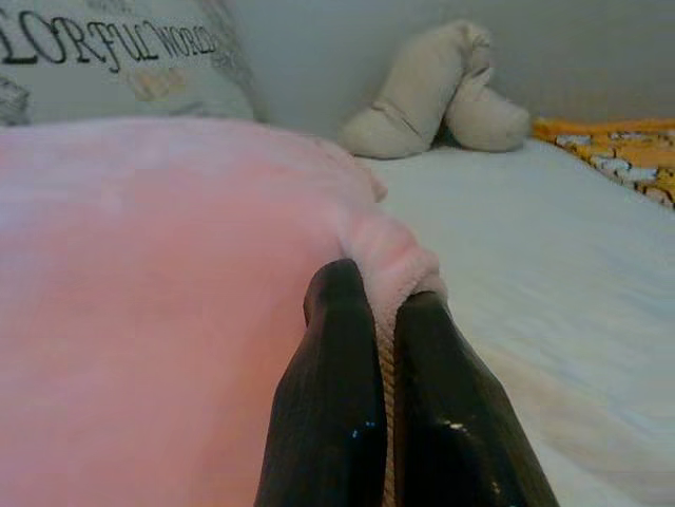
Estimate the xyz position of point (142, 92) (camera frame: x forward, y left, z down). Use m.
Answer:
(0.614, 0.278, -0.224)

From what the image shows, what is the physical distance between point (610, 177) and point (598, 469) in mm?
687

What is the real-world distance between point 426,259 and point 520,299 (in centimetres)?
43.7

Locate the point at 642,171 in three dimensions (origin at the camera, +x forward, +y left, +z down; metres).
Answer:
(0.818, -0.578, -0.148)

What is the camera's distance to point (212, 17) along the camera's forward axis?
968 mm

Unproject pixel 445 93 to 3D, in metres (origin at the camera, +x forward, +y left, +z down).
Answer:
(0.980, -0.244, -0.354)

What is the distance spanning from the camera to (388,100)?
39.65 inches

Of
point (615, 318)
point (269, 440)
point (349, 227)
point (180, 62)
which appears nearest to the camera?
point (269, 440)

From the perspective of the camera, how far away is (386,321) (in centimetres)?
7.7

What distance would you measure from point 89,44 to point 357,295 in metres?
0.62

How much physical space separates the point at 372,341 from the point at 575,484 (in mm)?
295

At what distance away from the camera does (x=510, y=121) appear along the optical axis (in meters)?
0.96

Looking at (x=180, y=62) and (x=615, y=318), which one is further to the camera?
(x=180, y=62)

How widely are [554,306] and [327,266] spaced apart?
447 millimetres

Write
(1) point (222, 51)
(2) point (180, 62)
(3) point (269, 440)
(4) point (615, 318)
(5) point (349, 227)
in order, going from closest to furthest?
1. (3) point (269, 440)
2. (5) point (349, 227)
3. (4) point (615, 318)
4. (2) point (180, 62)
5. (1) point (222, 51)

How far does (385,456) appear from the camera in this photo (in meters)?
0.06

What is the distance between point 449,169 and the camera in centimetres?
90.2

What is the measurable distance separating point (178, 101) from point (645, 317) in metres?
0.70

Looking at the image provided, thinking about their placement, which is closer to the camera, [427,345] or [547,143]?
[427,345]

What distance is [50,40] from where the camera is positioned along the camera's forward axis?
487 millimetres

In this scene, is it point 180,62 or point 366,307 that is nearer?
point 366,307

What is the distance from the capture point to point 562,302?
471 mm

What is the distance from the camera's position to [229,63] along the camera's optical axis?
3.196 ft
